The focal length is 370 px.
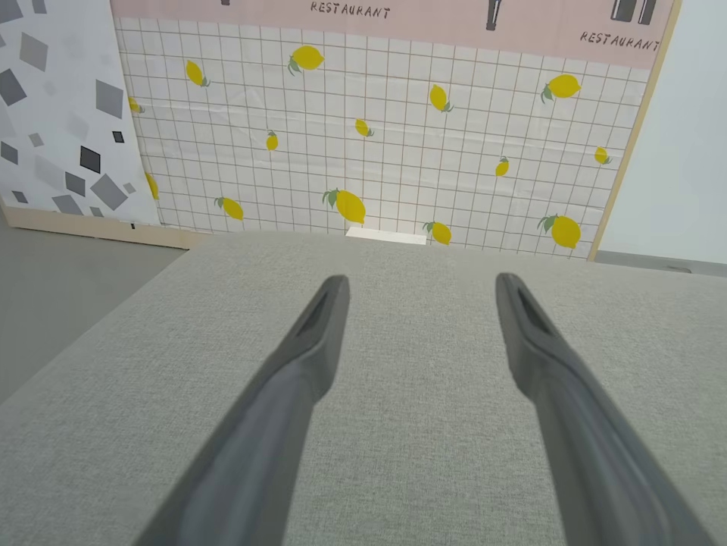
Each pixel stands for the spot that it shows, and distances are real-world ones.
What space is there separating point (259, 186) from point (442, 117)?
1.679ft

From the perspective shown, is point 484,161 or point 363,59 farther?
point 484,161

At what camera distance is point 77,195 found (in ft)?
3.757

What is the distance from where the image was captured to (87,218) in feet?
3.877

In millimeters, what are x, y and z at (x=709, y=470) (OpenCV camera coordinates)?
(226, 131, 212)

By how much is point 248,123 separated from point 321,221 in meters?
0.303

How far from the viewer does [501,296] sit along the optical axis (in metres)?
0.095

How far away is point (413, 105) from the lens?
0.842 m

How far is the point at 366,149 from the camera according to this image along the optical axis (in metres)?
0.915

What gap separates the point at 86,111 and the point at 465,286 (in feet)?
3.627

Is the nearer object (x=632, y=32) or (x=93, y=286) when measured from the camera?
(x=632, y=32)

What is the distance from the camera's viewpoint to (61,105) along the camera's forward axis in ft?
3.273

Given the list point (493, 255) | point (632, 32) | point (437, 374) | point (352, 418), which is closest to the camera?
point (352, 418)

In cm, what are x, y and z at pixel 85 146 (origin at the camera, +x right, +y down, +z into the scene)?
(-75.1, -34.3, 105.1)

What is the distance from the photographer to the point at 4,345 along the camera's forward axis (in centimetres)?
86.1

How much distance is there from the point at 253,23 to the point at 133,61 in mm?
318

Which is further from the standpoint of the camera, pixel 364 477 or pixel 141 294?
pixel 141 294

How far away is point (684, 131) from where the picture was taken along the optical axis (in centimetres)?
82.6

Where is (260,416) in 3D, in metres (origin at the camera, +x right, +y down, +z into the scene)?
(-0.018, 0.025, 0.068)

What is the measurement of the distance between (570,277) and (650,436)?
220 mm

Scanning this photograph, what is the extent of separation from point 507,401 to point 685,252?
46.19 inches

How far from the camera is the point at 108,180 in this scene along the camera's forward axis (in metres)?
1.095

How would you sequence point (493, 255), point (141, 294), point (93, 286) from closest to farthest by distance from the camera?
point (141, 294) → point (493, 255) → point (93, 286)
